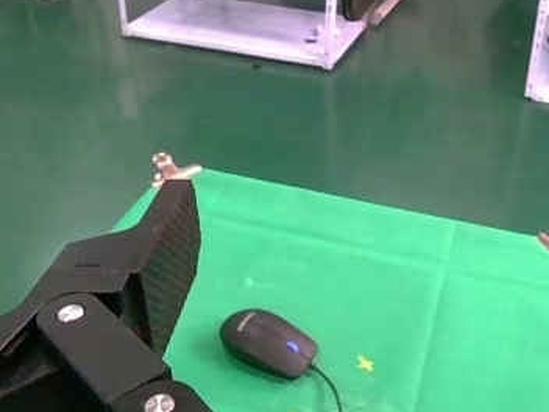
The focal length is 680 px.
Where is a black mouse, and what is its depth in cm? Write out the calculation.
Position in the image: (265, 340)
Edges: (224, 320), (309, 363)
Size in pixels = √((309 - 224)² + (363 - 320)²) = 95 px
Actual size ≈ 10.0 cm
Depth = focal length · actual size / size in pixels = 680 · 10.0 / 95 = 71.6 cm
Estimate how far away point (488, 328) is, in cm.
76.1
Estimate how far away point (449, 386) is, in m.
0.694
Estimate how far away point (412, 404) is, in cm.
67.3
